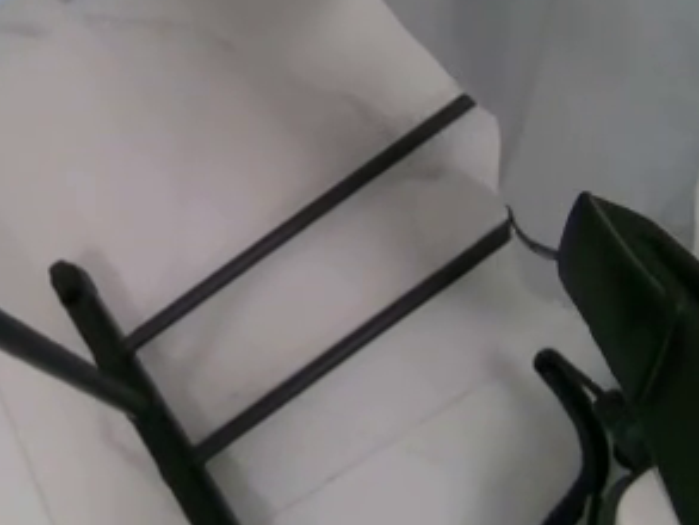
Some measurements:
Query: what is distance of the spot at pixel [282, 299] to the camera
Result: Looks like 32.3 inches.
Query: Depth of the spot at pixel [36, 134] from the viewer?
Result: It's about 36.7 inches away.
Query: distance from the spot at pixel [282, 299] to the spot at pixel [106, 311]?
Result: Somewhere around 7.6 inches.
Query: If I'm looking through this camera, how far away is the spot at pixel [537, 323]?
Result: It's roughly 31.1 inches from the lens.
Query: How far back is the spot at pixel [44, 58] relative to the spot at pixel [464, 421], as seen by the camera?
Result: Around 8.5 inches, I think.
